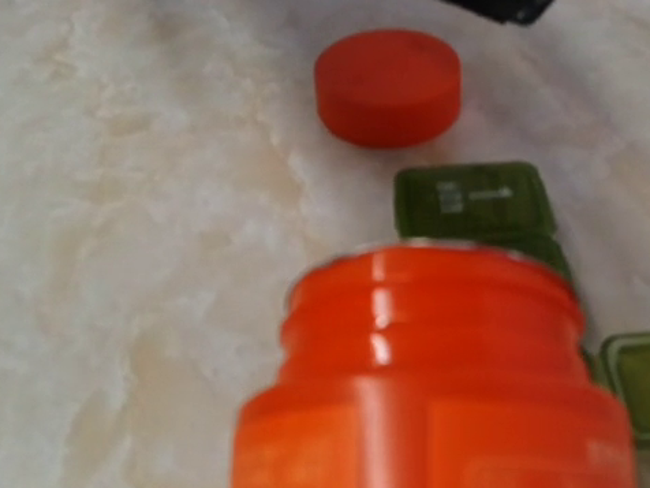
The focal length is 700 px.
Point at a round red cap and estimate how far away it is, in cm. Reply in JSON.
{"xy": [387, 82], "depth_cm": 22.6}
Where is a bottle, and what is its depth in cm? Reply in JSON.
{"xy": [433, 479], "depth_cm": 6.4}
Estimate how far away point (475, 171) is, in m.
0.187
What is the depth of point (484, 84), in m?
0.254
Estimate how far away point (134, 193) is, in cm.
22.1
